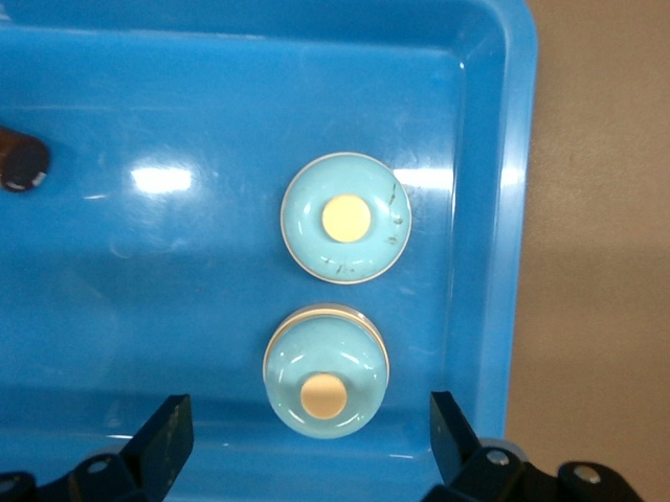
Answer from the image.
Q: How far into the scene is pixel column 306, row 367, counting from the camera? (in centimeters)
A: 17.9 cm from the camera.
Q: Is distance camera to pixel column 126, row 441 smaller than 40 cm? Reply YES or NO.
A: YES.
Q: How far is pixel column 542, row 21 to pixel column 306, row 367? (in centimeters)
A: roughly 20.8 cm
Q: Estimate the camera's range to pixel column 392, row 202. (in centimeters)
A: That's 17.6 cm.
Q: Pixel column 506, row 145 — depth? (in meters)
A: About 0.179 m from the camera.
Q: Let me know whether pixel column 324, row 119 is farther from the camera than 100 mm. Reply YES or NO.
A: YES.
